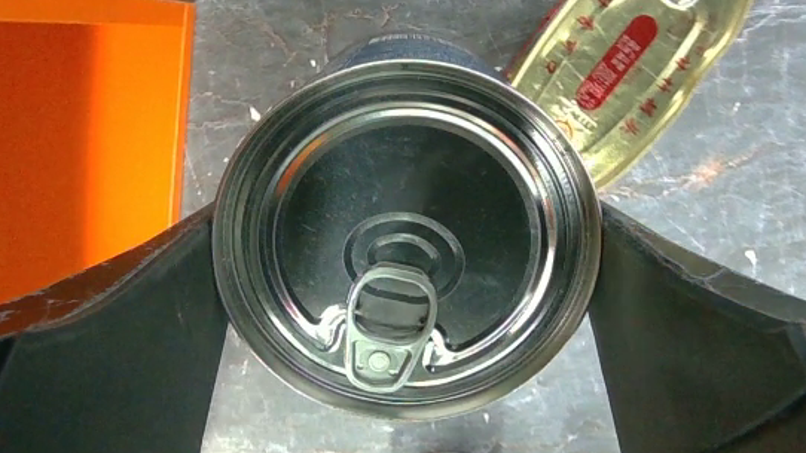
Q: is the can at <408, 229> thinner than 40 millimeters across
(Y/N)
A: N.
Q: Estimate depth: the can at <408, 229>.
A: 0.130 meters.
